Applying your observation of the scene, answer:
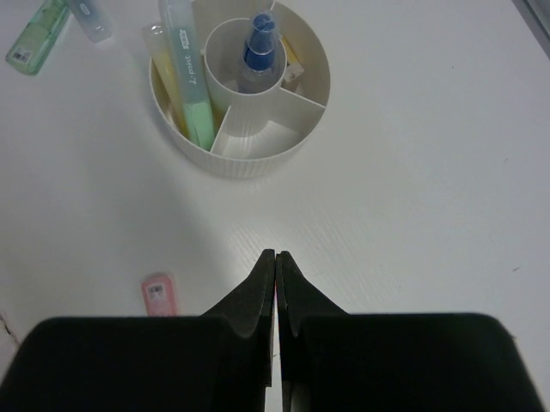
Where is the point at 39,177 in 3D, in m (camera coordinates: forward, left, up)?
(0.322, 0.233, 0.032)

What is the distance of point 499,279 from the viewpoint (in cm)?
39.2

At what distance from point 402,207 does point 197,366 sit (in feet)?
1.250

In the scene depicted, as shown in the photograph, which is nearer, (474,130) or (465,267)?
(465,267)

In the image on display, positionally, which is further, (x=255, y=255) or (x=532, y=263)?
(x=532, y=263)

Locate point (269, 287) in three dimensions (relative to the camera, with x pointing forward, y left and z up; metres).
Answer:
(0.101, 0.004, -0.023)

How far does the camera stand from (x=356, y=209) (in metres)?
0.373

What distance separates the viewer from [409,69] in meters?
0.407

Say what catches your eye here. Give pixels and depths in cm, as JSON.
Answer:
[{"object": "white dish", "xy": [250, 164], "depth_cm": 27.4}]

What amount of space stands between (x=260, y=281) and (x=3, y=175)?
33.8 cm

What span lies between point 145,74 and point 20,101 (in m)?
0.122

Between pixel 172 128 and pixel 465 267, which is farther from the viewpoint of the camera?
pixel 465 267

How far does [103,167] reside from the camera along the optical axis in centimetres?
33.3

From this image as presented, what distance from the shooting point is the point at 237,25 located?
0.844 feet

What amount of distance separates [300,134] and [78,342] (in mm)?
314

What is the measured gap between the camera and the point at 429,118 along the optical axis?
403 mm

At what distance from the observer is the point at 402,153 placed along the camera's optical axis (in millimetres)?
391

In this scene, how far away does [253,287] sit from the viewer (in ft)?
0.330
